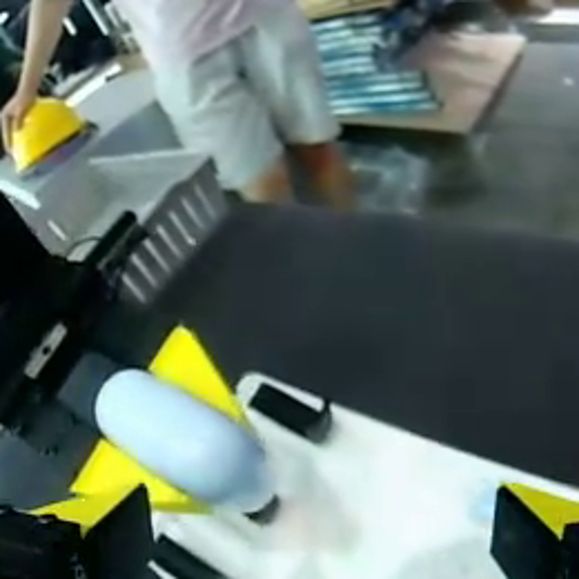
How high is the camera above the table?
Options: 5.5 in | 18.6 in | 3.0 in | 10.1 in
10.1 in
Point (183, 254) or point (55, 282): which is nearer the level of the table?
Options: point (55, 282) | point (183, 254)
point (183, 254)
